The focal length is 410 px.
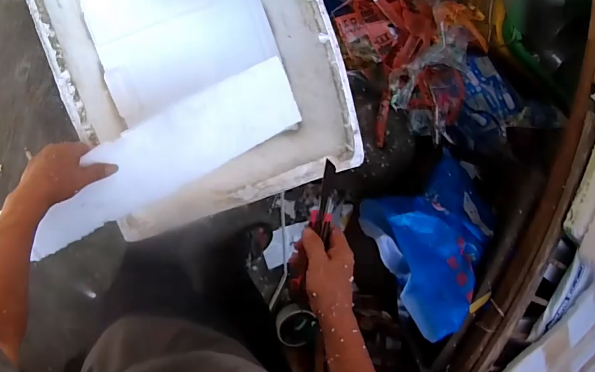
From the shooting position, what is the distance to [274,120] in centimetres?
68.1

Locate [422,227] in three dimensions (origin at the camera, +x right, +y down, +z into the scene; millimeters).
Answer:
(270, 80, 834)

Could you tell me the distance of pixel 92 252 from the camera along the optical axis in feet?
3.961

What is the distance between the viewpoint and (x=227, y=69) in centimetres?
80.4

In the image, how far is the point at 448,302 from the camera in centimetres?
75.0

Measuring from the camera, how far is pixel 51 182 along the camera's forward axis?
0.449 metres

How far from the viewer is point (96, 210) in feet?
1.817

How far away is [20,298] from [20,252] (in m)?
0.053

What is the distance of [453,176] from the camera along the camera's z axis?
94.7 centimetres

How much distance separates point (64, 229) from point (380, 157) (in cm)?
78.0

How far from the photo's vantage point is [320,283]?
1.690 feet

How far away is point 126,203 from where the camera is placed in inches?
23.10

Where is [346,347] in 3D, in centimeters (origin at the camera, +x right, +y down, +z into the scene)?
(6.9, 19.7, 47.8)

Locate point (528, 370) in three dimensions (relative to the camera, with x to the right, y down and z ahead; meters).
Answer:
(0.582, 0.391, 0.776)
